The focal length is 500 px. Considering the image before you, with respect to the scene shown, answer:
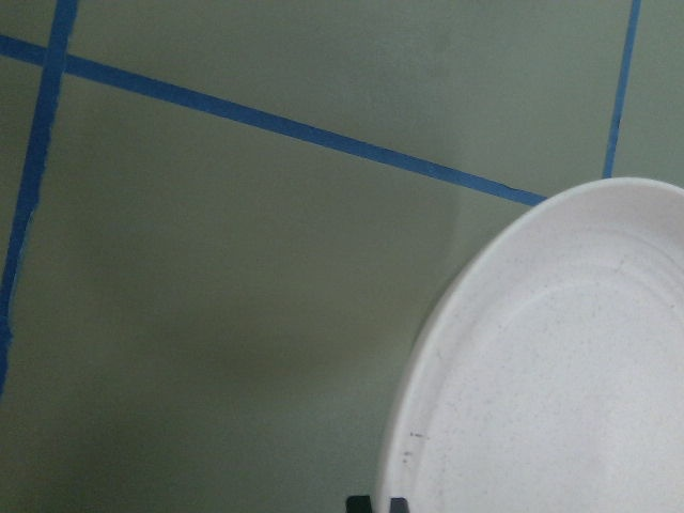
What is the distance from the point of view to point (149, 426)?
0.949 feet

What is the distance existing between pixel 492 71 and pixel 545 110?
57mm

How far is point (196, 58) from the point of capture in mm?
283

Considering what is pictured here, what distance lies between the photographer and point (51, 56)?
0.840 feet

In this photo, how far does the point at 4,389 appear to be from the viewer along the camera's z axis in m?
0.260

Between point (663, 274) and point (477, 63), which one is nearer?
point (663, 274)

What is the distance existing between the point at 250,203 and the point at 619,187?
19.7cm

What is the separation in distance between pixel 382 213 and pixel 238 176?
0.322 ft

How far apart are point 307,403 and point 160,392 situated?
9.2cm

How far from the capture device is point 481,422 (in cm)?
18.6

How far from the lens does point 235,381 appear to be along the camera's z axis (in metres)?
0.307

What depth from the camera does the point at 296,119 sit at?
0.308 m

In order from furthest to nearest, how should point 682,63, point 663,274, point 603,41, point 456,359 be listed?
point 682,63
point 603,41
point 663,274
point 456,359

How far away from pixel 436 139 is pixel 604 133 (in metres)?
0.162

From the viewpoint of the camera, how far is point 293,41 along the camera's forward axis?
303mm

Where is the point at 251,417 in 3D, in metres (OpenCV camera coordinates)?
(-0.057, 0.099, 0.312)

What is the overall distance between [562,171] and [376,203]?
0.166 m

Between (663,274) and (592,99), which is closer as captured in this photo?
(663,274)

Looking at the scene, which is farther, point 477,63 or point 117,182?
point 477,63

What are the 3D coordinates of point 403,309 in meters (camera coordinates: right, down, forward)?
(0.043, 0.035, 0.348)

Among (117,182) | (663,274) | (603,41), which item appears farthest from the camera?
(603,41)

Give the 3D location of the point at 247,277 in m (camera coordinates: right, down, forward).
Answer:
(-0.058, 0.011, 0.304)

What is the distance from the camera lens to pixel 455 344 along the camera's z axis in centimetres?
18.1
